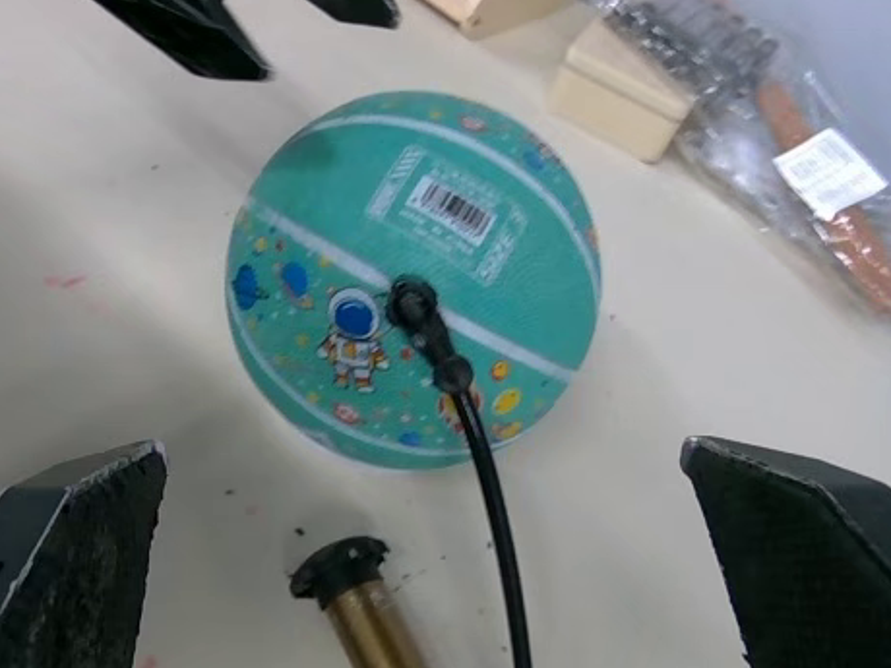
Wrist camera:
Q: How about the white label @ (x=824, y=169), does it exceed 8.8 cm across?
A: No
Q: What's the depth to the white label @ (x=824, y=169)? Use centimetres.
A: It's about 54.5 cm away.
